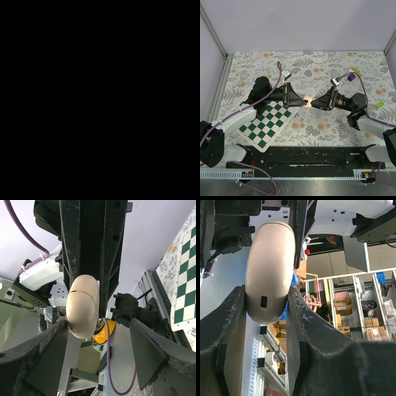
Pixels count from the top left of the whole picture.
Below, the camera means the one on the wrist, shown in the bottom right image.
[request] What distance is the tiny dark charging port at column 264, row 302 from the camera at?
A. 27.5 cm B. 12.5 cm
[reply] B
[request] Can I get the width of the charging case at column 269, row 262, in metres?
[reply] 0.022 m
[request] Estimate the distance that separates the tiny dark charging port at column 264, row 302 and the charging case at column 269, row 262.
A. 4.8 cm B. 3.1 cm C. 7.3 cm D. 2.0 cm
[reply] D
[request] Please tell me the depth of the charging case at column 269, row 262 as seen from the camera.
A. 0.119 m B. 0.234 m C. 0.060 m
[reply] A
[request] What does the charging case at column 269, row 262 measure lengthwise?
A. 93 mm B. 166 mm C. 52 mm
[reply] C
